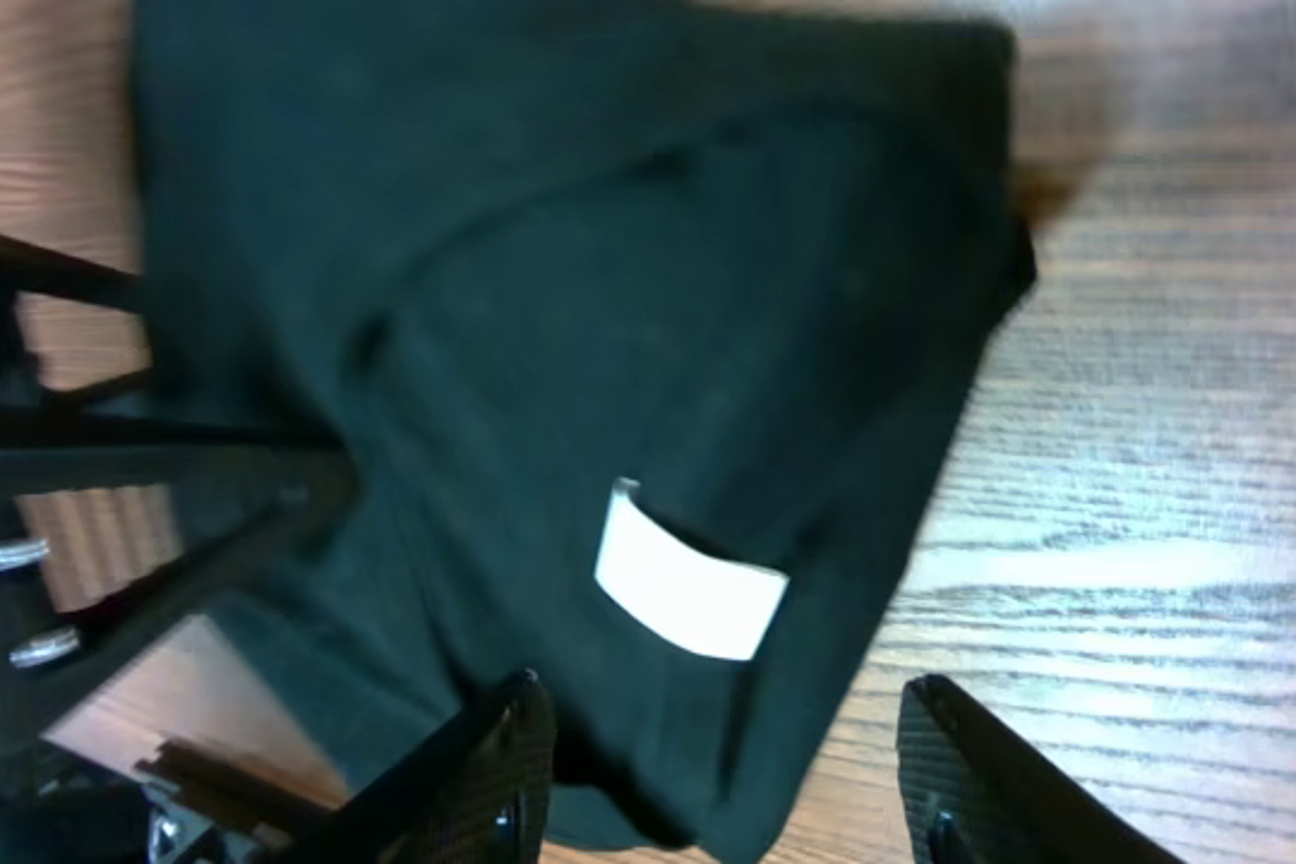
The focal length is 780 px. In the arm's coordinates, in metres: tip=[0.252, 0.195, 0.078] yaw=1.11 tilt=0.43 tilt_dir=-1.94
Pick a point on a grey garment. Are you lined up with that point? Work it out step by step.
Grey garment: at (589, 243)
Where the gripper would land: (889, 435)
Error right in the picture ≈ -0.069 m
Error up in the picture ≈ 0.034 m
Picture right, in the arm's axes = (cos(yaw), sin(yaw)) = (cos(1.11), sin(1.11)) = (0.445, 0.896)
Picture up, in the arm's axes = (-sin(yaw), cos(yaw)) = (-0.896, 0.445)
Move = error right × picture right + error up × picture up = -0.069 × (0.445, 0.896) + 0.034 × (-0.896, 0.445) = (-0.061, -0.047) m
Goal = tip + move = (0.252, 0.195) + (-0.061, -0.047) = (0.191, 0.148) m
Length of the move = √((-0.061)² + (-0.047)²) = 0.077 m
Lined up (within 0.02 m)? 0.077 ≥ 0.02, so no
